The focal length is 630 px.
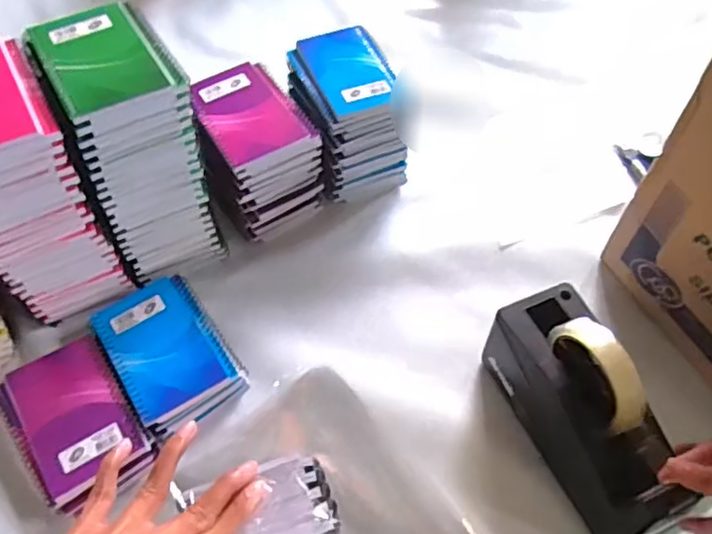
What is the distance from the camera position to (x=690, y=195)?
523 mm

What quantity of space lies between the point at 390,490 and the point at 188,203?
12.67 inches

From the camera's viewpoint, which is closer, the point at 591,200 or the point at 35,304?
the point at 35,304

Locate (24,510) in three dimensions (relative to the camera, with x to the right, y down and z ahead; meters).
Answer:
(-0.278, 0.205, 0.526)

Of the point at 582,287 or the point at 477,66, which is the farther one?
the point at 477,66

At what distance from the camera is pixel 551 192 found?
30.07 inches

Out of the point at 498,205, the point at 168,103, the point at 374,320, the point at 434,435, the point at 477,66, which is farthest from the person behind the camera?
the point at 477,66

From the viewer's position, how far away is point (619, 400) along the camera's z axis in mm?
473

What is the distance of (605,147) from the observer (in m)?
0.782

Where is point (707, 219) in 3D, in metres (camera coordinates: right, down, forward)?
(0.289, -0.039, 0.515)

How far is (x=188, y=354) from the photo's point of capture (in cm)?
58.0

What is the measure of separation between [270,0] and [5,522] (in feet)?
2.568

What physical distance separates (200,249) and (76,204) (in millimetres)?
143

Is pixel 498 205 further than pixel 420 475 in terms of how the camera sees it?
Yes

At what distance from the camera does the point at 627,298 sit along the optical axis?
25.10 inches

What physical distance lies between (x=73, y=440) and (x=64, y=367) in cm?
7.5

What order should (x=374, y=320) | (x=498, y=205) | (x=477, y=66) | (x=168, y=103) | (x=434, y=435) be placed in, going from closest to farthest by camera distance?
(x=168, y=103) → (x=434, y=435) → (x=374, y=320) → (x=498, y=205) → (x=477, y=66)

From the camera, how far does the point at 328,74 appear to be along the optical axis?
2.205 feet

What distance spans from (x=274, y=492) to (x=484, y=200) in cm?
46.0

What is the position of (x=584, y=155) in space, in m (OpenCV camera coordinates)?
(0.285, -0.139, 0.782)

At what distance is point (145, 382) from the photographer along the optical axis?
0.564m

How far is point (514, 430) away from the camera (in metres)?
0.568

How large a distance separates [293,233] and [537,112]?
37.0 centimetres
